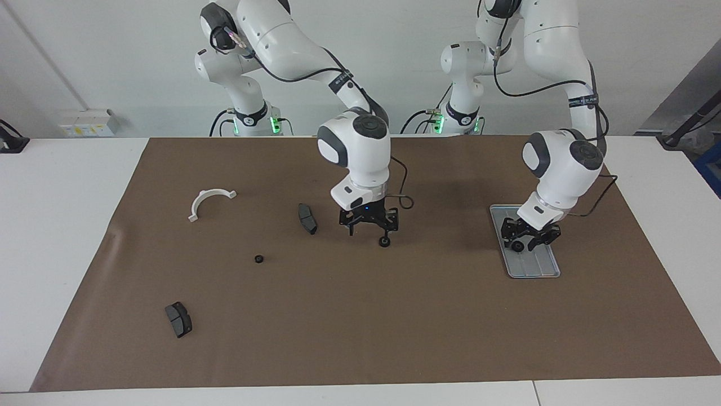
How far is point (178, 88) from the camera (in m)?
1.77
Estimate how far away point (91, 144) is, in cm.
119.2
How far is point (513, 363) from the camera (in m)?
0.81
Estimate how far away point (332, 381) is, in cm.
78.1
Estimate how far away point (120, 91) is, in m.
1.77
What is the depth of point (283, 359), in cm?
80.6
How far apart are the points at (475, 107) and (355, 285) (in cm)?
81.5
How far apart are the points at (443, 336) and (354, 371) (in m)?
0.23
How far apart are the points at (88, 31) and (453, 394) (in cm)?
197.5
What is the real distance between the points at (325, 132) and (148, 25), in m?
1.32
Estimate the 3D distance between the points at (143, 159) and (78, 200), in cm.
21.9
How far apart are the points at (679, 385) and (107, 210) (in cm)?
156.5
